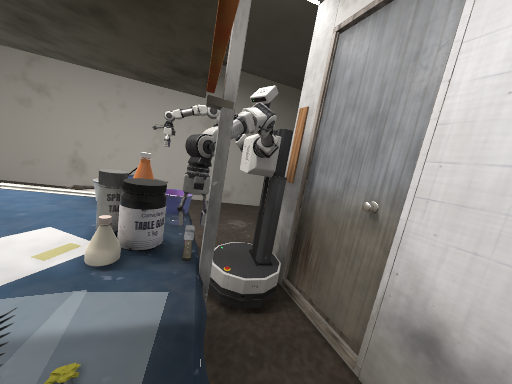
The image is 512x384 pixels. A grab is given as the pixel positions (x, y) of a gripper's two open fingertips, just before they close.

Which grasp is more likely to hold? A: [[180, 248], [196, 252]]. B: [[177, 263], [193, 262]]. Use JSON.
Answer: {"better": "A", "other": "misses"}

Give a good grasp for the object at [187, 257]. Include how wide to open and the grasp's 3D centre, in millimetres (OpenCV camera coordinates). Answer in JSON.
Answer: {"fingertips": [[179, 250], [195, 251]], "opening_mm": 42, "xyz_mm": [-196, 170, 553]}

